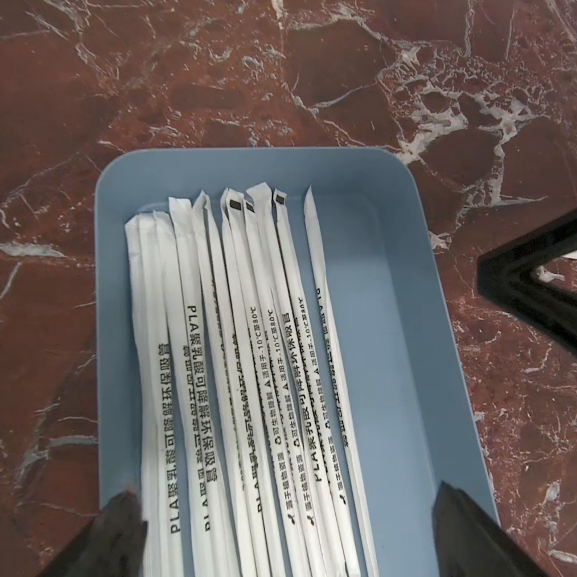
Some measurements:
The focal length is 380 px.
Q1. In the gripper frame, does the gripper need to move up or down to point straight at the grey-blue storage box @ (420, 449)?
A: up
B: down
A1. B

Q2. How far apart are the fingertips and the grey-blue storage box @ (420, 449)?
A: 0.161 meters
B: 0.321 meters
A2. A

